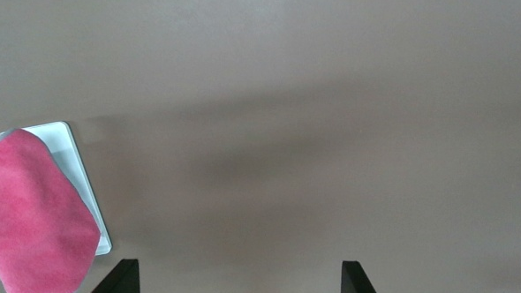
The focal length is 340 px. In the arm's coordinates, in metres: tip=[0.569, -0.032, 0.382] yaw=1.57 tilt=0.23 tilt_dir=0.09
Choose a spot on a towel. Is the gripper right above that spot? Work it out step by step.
Towel: at (38, 229)
Spot straight below the gripper: (251, 99)
Offset right in the picture ≈ -0.284 m
Offset up in the picture ≈ -0.137 m
Picture right, in the arm's axes = (cos(yaw), sin(yaw)) = (cos(1.57), sin(1.57)) = (0.001, 1.000)
Picture up, in the arm's axes = (-sin(yaw), cos(yaw)) = (-1.000, 0.001)
Move = offset right × picture right + offset up × picture up = -0.284 × (0.001, 1.000) + (-0.137) × (-1.000, 0.001) = (0.137, -0.284) m
Target = tip + move = (0.569, -0.032) + (0.137, -0.284) = (0.706, -0.316) m
Distance to move = √(0.137² + (-0.284)²) = 0.315 m
Lined up (within 0.02 m)? 0.315 ≥ 0.02, so no
